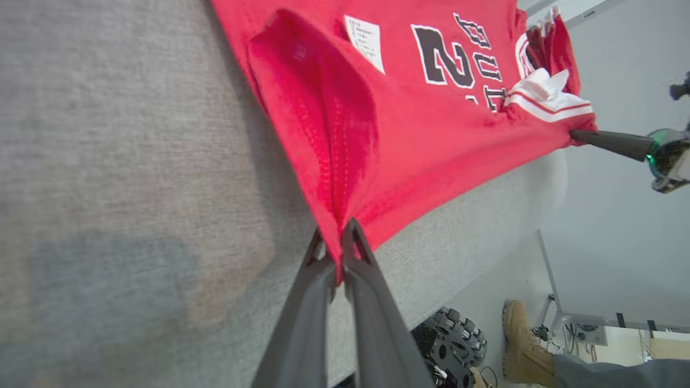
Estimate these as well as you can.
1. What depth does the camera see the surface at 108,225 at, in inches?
2.9 inches
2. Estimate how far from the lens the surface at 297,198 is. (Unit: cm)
11.3 centimetres
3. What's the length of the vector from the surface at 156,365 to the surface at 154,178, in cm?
5.8 centimetres
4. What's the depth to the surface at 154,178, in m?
0.082 metres
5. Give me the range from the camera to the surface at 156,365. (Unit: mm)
79 millimetres
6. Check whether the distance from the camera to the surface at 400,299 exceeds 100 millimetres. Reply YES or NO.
YES
